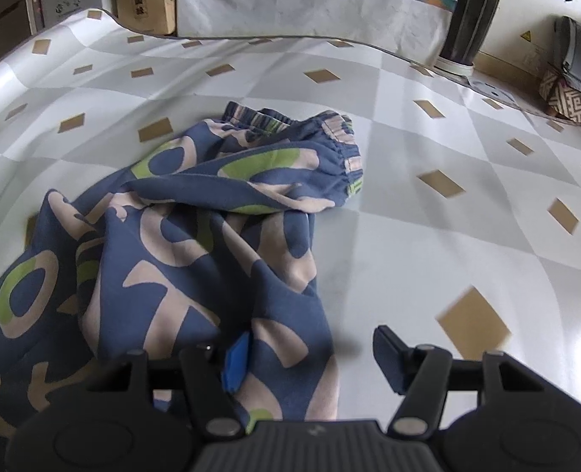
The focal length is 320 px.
* **sensor-to-dark potted plant at pixel [468, 25] distance:** 1018 millimetres
* **farther item, the spot at [371, 9] vs the desk at pixel [457, 238]:** the spot at [371, 9]
* **point-to-point distance the desk at pixel [457, 238]–the navy lettered trousers at pixel [207, 230]:** 191 millimetres
* **line length the dark potted plant at pixel [468, 25] to the spot at [379, 273]:** 1476 millimetres
* **the spot at [562, 163] / the spot at [371, 9] distance:** 1105 millimetres
